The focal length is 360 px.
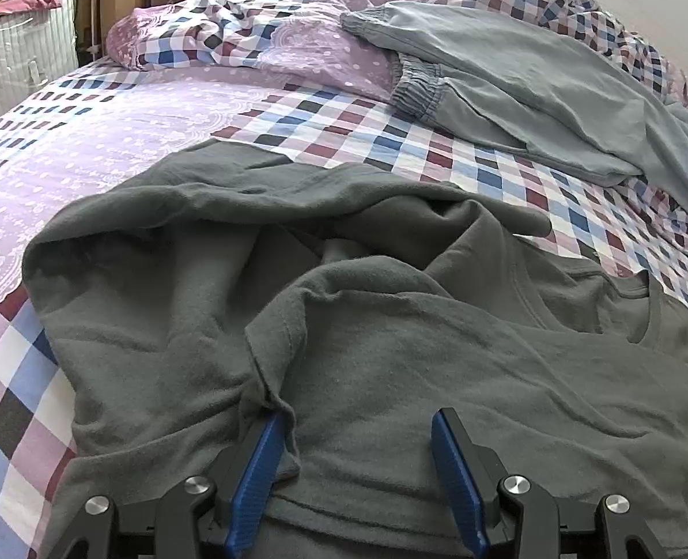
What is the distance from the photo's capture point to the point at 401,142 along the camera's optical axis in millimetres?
322

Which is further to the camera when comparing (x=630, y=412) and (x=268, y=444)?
(x=630, y=412)

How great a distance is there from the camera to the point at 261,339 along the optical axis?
0.387 ft

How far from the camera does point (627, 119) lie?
0.41 metres

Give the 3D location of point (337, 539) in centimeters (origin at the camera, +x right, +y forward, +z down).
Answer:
(-0.3, 9.0, 8.2)

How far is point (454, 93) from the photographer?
14.42 inches

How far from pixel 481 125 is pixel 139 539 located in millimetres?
456

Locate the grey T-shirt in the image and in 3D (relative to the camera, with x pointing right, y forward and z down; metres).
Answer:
(420,342), at (0.032, 0.144, 0.026)

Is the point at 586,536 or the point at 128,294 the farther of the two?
the point at 128,294

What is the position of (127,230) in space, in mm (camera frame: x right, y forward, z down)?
(-112, 159, -29)

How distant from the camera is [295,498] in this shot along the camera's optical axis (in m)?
0.10

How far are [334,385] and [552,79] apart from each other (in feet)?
1.86

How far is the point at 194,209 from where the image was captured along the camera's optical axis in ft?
0.49

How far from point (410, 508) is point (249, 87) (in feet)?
1.53

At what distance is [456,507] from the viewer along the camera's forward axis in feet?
0.26

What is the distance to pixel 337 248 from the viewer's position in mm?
175

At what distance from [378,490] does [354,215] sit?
0.413 ft

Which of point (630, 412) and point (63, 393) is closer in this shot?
point (63, 393)
